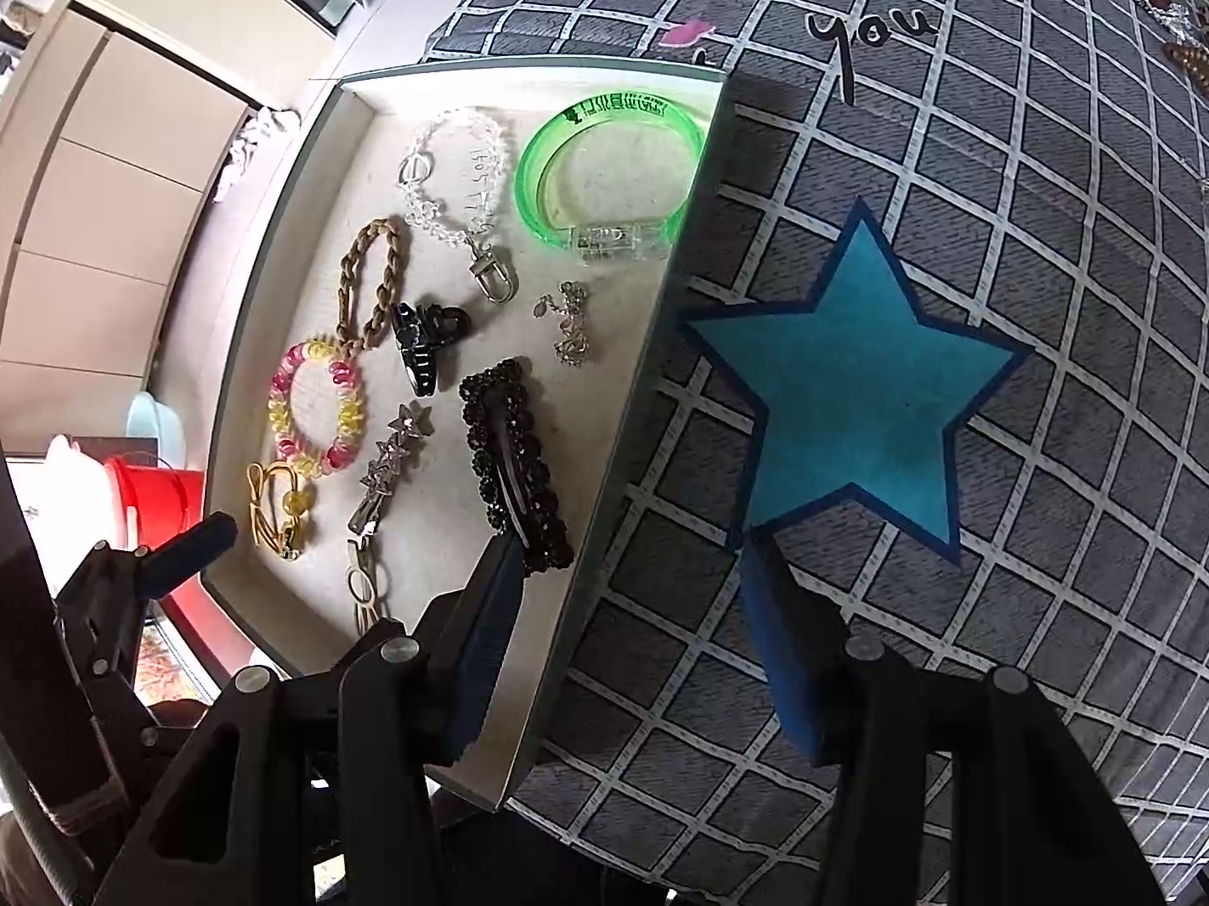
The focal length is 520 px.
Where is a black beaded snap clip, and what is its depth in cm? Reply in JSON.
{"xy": [513, 476], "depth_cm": 18.6}
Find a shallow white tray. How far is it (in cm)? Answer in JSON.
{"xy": [291, 607], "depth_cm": 22.4}
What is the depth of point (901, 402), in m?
0.165
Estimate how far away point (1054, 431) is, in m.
0.148
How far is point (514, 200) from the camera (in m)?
0.184
